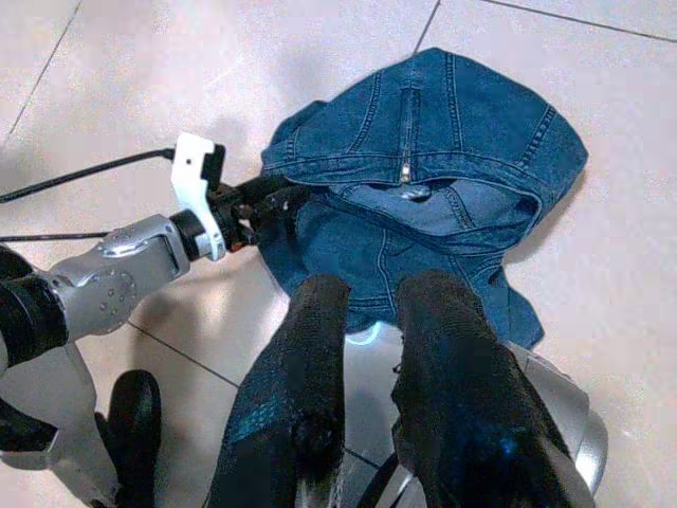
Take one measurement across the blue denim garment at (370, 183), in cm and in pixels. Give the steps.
True size ≈ 31.0 cm
Endpoints: (263, 157), (535, 225)
Size in the image = √((535 − 263)² + (225 − 157)²) = 280 px
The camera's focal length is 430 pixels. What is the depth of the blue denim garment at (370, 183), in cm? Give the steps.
Distance from the camera = focal length × true size / size in the image = 430 × 31.0 / 280 = 47.6 cm
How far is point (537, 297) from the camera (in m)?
0.47
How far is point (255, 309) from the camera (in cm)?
52.3
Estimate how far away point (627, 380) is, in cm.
44.8
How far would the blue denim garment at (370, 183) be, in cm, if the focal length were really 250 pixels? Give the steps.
Distance from the camera = focal length × true size / size in the image = 250 × 31.0 / 280 = 27.7 cm
